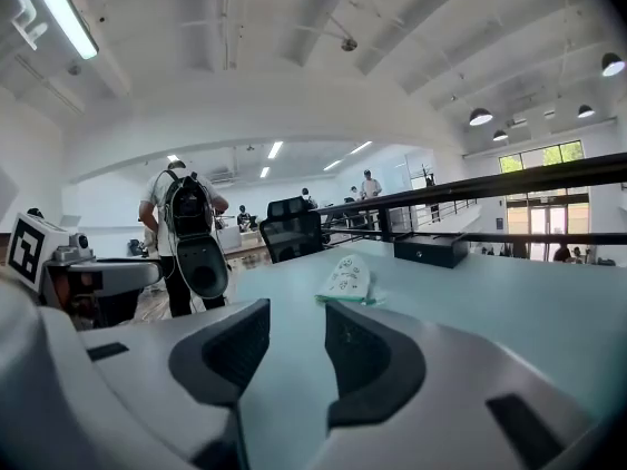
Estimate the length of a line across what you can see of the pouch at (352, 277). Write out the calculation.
Physical span: about 12.6 cm
Endpoints: (328, 276), (371, 279)
Apparent span = sqrt((371 - 328)^2 + (279 - 276)^2) = 43 px
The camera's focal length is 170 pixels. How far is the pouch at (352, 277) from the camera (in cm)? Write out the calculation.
Distance from the camera = focal length * physical span / apparent span = 170 * 12.6 / 43 = 49.8 cm
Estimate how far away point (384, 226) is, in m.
0.989
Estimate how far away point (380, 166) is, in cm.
515.2
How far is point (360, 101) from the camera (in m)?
2.892
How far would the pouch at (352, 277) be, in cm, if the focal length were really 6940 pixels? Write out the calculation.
Distance from the camera = focal length * physical span / apparent span = 6940 * 12.6 / 43 = 2033.6 cm
